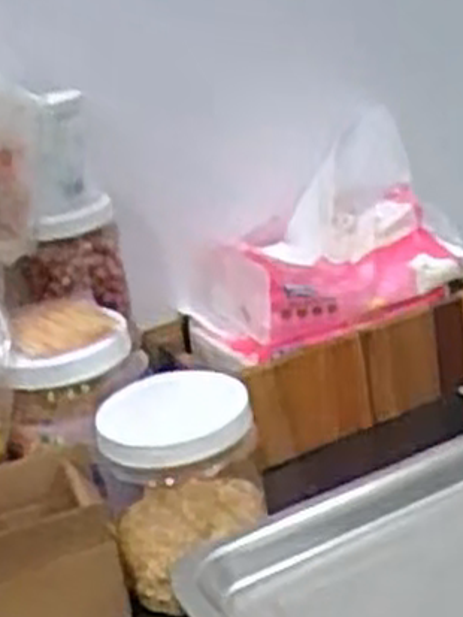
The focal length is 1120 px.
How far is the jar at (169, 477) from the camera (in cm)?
70.8
